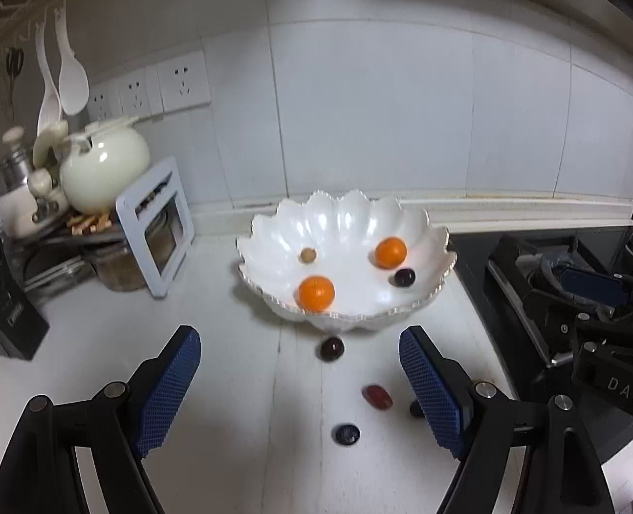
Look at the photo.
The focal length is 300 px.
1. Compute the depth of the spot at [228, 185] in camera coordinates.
51.1 centimetres.
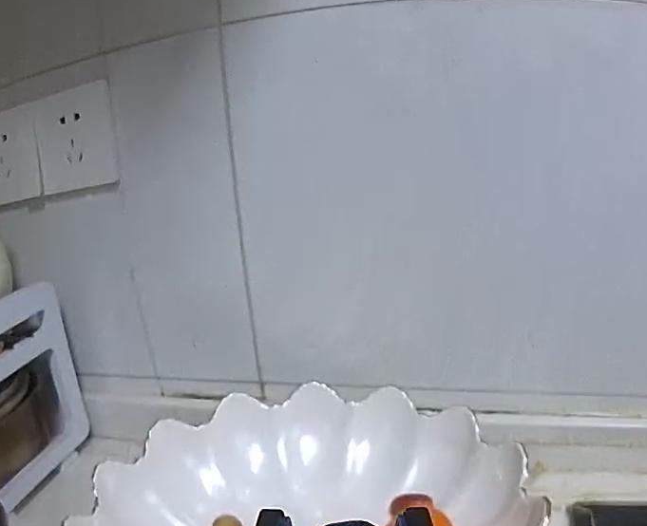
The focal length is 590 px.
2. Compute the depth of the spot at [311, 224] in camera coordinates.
44.5 centimetres.
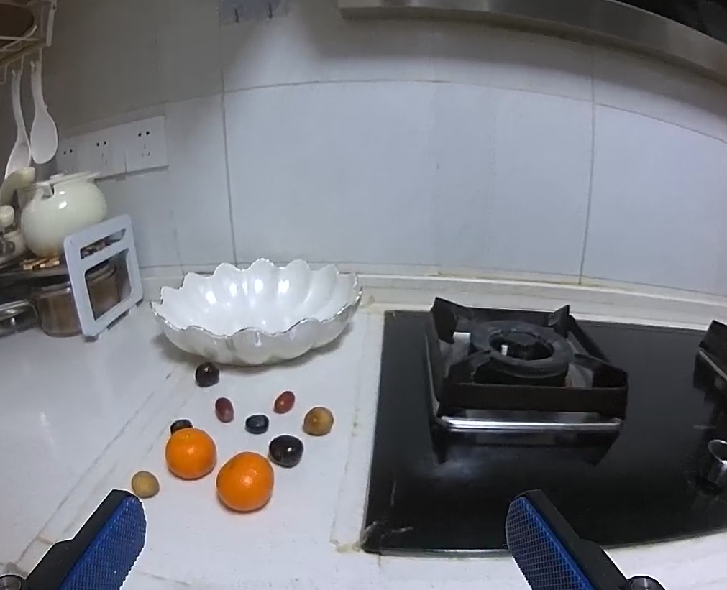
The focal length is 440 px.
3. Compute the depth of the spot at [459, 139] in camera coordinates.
65.1 centimetres.
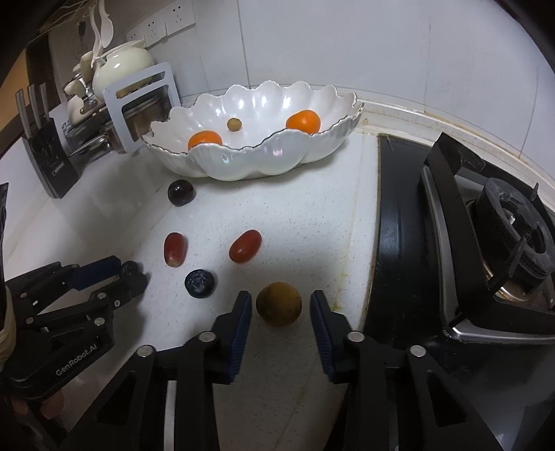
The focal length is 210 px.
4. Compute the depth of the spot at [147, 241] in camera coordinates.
18.4 centimetres.
